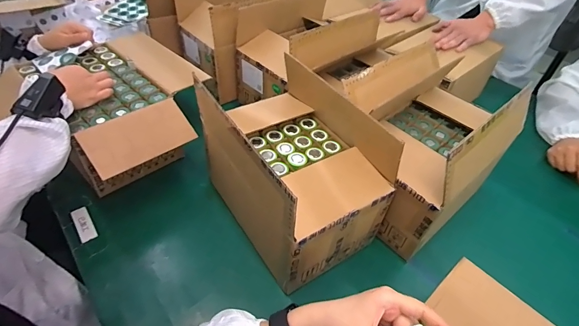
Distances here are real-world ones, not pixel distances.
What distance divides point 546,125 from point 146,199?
3.224 ft

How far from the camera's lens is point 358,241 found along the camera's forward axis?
561 mm

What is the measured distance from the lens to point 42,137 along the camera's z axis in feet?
1.537

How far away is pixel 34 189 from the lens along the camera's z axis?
0.436 meters

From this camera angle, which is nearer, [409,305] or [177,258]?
[409,305]

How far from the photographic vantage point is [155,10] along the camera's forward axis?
34.15 inches

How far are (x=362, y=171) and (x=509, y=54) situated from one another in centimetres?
84.2

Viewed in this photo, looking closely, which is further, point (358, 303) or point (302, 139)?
point (302, 139)

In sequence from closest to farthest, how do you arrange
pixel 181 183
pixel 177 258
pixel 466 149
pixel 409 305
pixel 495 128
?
pixel 409 305, pixel 466 149, pixel 495 128, pixel 177 258, pixel 181 183

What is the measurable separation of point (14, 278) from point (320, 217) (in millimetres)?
618

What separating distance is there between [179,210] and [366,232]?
35.2cm

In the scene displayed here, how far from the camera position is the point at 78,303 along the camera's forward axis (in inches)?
27.05

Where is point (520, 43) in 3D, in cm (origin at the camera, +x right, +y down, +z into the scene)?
(69.9, -36.2, 99.7)

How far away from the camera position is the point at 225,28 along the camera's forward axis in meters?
0.765

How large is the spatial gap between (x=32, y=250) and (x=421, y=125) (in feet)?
2.663

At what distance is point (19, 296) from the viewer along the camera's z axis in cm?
63.2

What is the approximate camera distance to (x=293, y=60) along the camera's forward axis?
23.20 inches

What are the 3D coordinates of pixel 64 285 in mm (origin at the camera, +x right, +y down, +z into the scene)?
(-459, 250, 672)

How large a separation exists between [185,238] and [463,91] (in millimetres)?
736

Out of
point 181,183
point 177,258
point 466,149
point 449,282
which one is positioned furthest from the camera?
point 181,183

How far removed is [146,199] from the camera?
2.154 ft

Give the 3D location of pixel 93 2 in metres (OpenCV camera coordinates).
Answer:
(-0.607, -0.496, 1.019)
